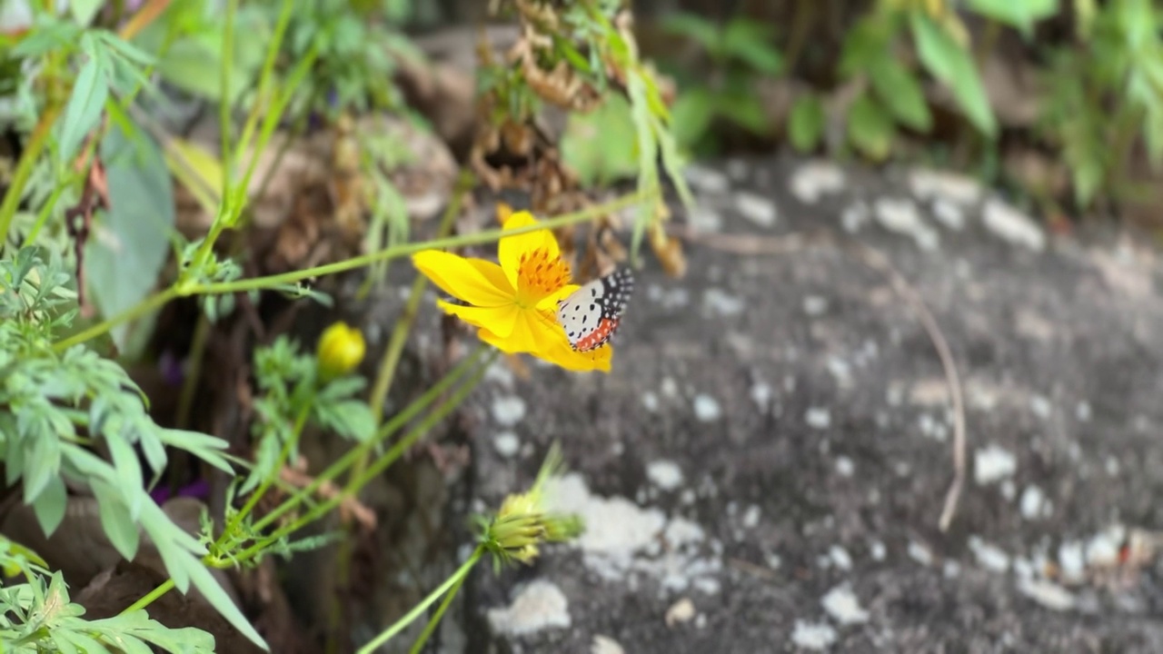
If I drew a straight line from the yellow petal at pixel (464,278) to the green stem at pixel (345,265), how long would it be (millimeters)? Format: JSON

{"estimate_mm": 41}

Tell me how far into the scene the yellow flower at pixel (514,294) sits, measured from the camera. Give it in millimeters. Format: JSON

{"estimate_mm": 385}

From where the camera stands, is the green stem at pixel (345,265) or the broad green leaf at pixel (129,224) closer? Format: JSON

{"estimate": "green stem"}

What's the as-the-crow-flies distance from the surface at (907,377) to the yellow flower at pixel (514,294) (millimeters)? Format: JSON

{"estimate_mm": 231}

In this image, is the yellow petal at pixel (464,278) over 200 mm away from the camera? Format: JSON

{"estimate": true}

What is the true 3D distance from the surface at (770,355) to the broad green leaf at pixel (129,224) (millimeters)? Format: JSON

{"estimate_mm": 218}

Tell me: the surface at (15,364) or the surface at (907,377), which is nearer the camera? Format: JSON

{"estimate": "surface at (15,364)"}

